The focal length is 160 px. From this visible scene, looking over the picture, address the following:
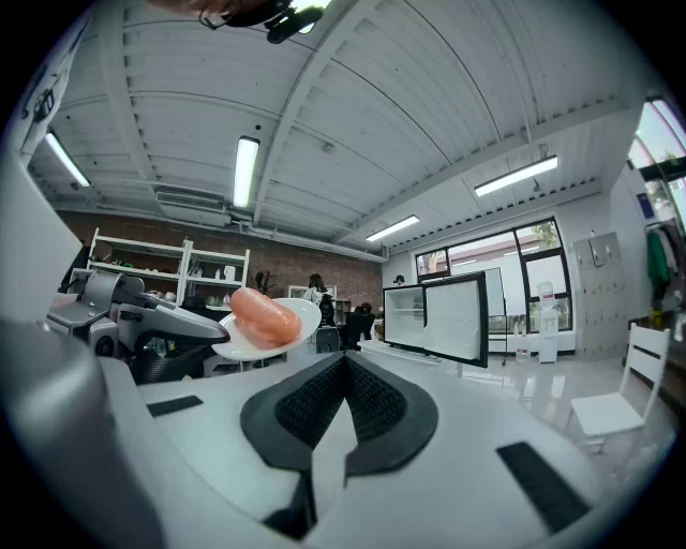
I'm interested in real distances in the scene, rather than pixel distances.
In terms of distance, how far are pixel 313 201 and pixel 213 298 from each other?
2467 millimetres

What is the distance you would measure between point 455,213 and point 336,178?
2551 millimetres

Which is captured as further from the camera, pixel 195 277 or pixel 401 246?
pixel 401 246

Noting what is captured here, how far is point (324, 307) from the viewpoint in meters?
2.027

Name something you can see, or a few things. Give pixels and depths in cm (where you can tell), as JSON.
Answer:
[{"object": "plate", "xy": [310, 315]}, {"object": "glass-door fridge", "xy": [451, 316]}, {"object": "sausage", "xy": [264, 314], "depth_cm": 15.7}]

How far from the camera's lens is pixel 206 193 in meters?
2.162

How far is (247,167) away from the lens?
1.435 metres

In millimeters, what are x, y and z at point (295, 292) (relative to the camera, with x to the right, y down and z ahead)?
(-1084, 443, 3388)

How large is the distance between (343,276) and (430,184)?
3.075 m

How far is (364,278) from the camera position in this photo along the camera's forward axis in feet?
16.009

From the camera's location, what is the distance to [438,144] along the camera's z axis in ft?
4.853

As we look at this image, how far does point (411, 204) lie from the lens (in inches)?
108.61

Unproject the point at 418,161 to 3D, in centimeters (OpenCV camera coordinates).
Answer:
(97.3, -147.1, 180.1)

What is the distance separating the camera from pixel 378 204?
2839 mm

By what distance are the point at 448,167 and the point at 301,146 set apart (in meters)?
1.966

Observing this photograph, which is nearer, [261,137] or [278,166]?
[261,137]

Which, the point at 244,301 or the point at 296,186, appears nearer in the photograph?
the point at 244,301

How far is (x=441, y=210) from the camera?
9.448 ft
